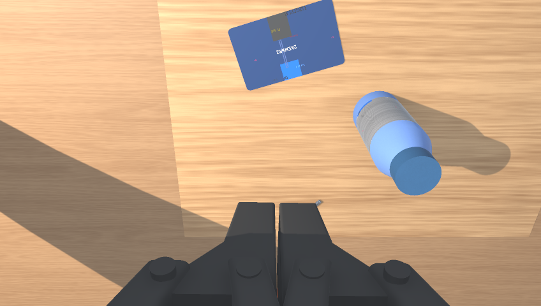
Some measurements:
distance the bottle seen at 397,143 to the card seen at 288,44 - 12.2 cm
camera proximity the surface at 275,97 vs the bottle seen at 397,143 - the bottle seen at 397,143
est. distance the surface at 285,147 to the surface at 511,10 - 21.5 cm
3D distance between the surface at 197,4 and the surface at 37,135 - 19.2 cm
the card seen at 288,44 distance to camera - 32.3 cm
camera-to-surface at 285,147 distance - 36.8 cm
